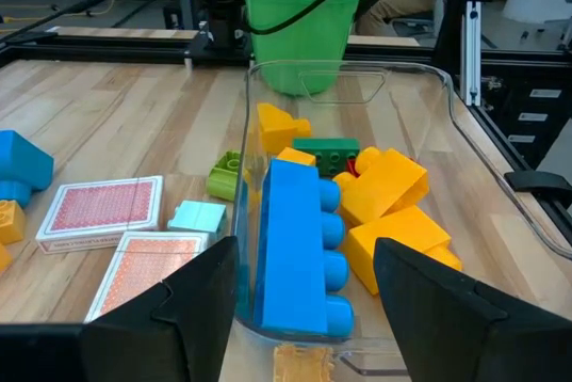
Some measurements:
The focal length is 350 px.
If this photo were flipped top-to-bottom, would the yellow brick @ x=1, y=217 be to the right or left of the small green brick @ x=332, y=150? -> left
Making a two-panel strip of the yellow brick @ x=1, y=217 and the small green brick @ x=332, y=150 arranged as they are in the photo, which panel goes on the left, the small green brick @ x=332, y=150 or the yellow brick @ x=1, y=217? -> the yellow brick
Reading the image from its top edge downward, does the yellow brick @ x=1, y=217 come after the small green brick @ x=332, y=150? -> yes
